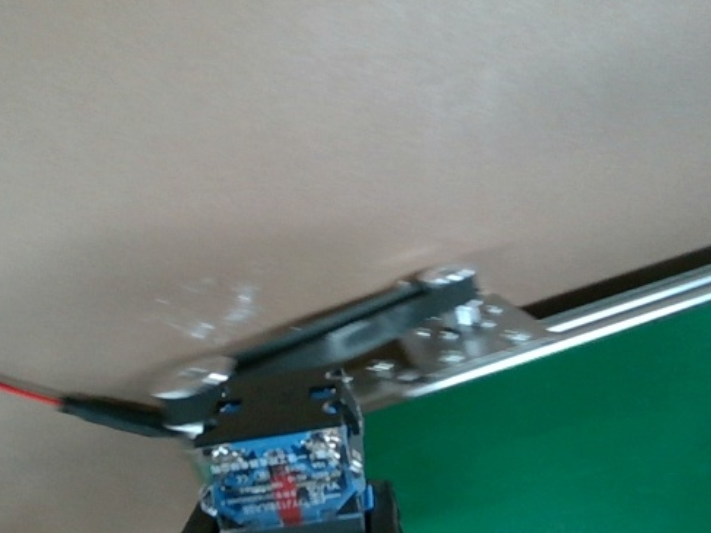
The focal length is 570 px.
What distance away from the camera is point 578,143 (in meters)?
0.25

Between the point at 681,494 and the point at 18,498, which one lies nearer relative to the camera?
the point at 681,494

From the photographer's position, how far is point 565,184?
10.05 inches

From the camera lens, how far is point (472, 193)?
0.824 feet

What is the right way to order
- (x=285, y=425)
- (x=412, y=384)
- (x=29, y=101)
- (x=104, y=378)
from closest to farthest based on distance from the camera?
1. (x=285, y=425)
2. (x=412, y=384)
3. (x=29, y=101)
4. (x=104, y=378)

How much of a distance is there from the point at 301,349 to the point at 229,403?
5.3 centimetres

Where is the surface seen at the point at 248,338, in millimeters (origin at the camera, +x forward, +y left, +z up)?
(252, 48, -32)

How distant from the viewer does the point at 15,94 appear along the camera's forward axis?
0.22m

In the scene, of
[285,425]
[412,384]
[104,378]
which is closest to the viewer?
[285,425]

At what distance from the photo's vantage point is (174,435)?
0.25 m

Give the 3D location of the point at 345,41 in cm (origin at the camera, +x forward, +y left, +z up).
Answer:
(23.4, 0.4, 9.1)

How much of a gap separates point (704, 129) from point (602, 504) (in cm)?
16.9

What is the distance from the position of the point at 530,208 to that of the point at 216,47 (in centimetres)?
14.9

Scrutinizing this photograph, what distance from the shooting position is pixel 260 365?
0.20 metres

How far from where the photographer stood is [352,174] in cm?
24.4

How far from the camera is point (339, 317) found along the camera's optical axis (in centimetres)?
22.2

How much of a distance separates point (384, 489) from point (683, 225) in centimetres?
20.0

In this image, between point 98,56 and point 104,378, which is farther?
point 104,378

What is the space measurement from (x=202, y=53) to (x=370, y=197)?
89 millimetres

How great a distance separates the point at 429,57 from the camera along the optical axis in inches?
9.40

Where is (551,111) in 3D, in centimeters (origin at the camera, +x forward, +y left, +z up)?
(24.9, -8.3, 6.6)

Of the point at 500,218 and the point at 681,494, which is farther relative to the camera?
the point at 500,218

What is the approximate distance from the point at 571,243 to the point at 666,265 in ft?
0.16
